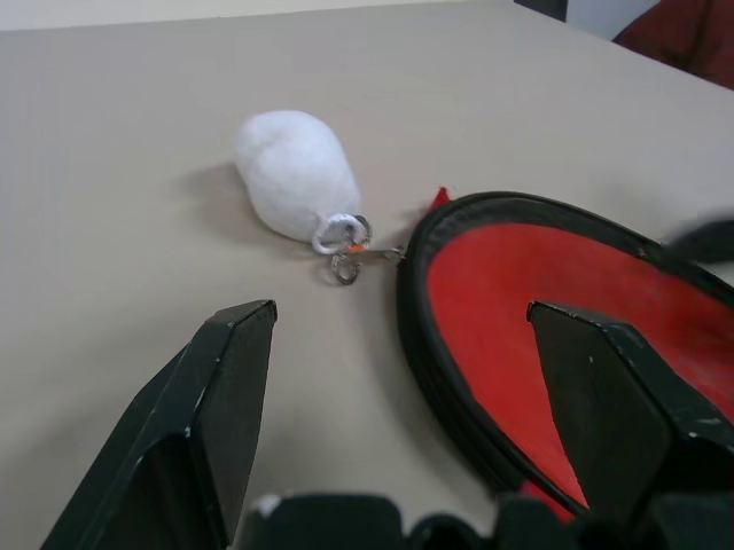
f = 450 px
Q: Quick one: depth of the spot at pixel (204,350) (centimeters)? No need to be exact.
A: About 7 centimeters.
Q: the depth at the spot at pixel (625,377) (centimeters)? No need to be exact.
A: The camera is 7 centimeters from the spot at pixel (625,377).
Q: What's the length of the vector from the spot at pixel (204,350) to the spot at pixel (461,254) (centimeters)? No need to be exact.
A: 15 centimeters or so.
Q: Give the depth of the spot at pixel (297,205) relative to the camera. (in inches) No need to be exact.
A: The camera is 7 inches from the spot at pixel (297,205).
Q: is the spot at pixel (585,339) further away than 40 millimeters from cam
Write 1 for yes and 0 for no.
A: 1
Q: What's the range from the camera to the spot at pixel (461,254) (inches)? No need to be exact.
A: 8 inches.
